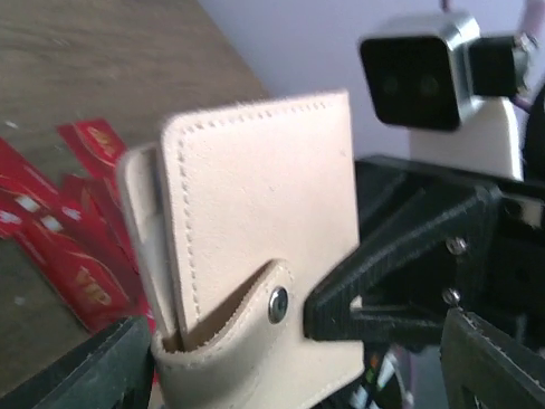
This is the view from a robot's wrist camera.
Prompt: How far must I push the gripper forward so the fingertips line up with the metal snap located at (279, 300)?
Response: 2.4 centimetres.

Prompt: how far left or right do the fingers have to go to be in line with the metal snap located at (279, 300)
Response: Left 0.5 centimetres.

